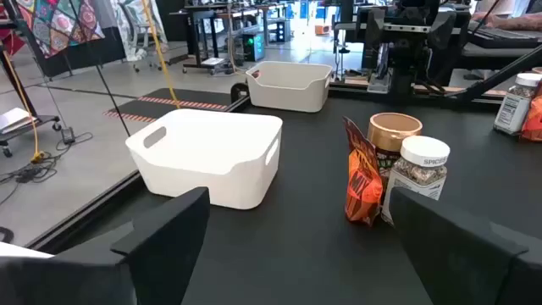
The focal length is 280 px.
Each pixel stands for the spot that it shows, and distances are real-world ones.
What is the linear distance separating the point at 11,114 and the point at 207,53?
111.42 inches

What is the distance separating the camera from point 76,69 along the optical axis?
457.6 cm

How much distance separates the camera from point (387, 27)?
1.659ft

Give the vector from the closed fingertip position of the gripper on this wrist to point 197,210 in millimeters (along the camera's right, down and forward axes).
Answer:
(-36, 0, -15)

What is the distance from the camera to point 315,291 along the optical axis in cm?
26.2

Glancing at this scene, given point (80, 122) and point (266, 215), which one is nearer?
point (266, 215)

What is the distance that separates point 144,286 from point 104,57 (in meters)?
5.92

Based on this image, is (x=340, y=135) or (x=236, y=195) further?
(x=340, y=135)

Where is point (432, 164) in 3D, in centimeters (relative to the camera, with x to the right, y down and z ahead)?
(15.5, 0.9, 26.6)

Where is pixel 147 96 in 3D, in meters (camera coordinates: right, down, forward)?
(-1.573, -0.739, 3.425)

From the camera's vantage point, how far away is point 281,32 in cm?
510.1

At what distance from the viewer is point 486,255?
0.207ft

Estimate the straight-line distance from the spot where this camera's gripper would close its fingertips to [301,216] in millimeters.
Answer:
250

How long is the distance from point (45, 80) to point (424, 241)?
535.6 cm

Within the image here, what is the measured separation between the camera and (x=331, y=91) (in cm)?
74.4

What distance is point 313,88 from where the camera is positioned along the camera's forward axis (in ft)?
2.03

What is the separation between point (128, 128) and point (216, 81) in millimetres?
1580

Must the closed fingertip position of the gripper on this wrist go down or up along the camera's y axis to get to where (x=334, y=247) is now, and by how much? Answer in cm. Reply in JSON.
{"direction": "down", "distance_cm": 8.4}

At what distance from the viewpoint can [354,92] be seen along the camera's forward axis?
724mm

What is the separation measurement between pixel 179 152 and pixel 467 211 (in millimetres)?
418

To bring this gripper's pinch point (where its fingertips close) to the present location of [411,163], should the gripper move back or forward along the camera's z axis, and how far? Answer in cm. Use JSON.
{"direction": "forward", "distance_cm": 16.9}

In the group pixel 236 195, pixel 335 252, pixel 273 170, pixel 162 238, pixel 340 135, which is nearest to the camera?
pixel 162 238

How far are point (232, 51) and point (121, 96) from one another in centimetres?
177.5

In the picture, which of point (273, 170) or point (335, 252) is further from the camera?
point (273, 170)

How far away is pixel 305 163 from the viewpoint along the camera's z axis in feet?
1.51

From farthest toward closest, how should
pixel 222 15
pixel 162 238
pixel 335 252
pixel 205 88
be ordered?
pixel 222 15, pixel 205 88, pixel 335 252, pixel 162 238

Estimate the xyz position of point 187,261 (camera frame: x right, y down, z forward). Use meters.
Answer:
(-0.027, 0.034, 0.088)
